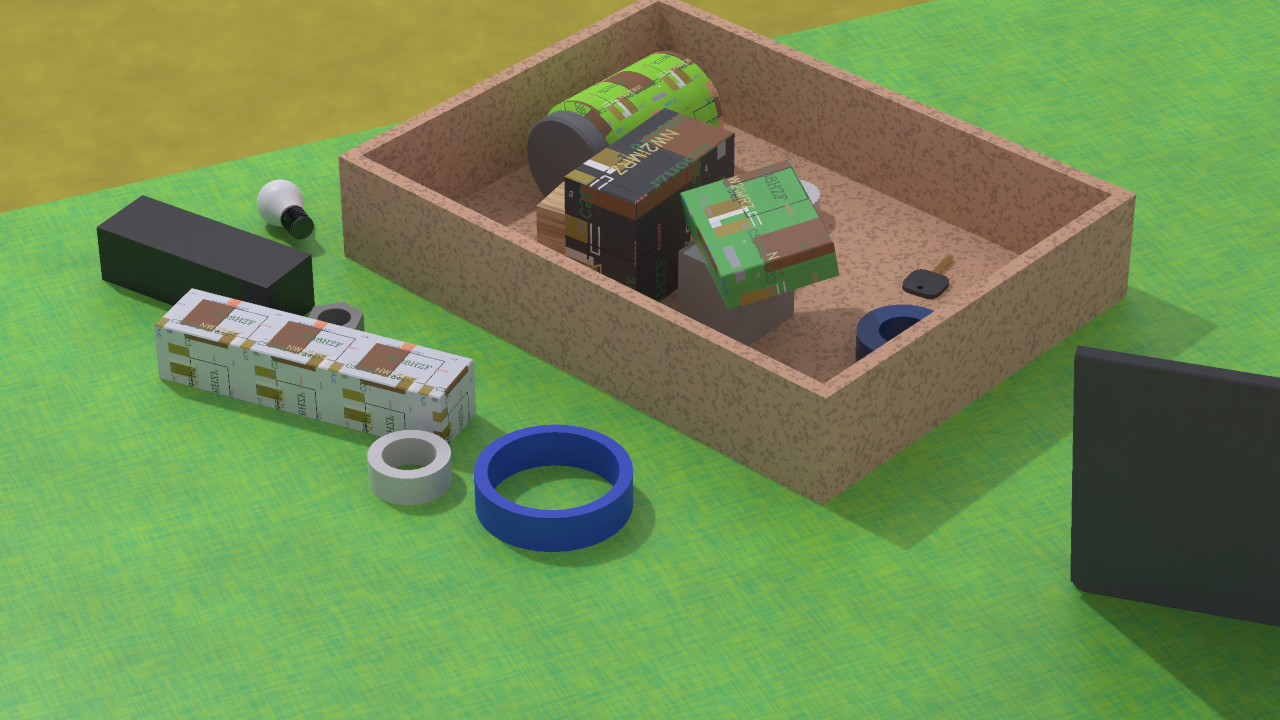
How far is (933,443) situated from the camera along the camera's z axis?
6.490 ft

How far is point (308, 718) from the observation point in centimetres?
177.2

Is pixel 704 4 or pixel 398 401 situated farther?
pixel 704 4

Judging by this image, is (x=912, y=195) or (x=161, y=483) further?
(x=912, y=195)

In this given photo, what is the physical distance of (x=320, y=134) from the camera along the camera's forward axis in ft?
11.440

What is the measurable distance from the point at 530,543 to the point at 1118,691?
0.342 meters

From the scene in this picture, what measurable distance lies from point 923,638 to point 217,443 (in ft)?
1.461

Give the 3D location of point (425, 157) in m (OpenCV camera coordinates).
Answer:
(-0.139, -0.131, 2.158)

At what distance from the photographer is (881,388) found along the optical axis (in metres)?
1.927

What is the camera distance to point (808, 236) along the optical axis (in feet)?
6.575

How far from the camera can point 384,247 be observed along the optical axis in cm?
211.7

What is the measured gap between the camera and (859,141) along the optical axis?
2.203 meters

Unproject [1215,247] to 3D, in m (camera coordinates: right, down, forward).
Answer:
(0.372, -0.073, 2.158)

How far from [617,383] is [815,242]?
146 millimetres

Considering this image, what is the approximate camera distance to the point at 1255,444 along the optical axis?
1.715 metres

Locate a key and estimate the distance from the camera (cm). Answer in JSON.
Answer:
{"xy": [928, 281], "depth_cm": 211.3}

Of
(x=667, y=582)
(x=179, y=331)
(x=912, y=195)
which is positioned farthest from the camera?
(x=912, y=195)

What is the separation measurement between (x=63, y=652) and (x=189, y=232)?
37.2cm
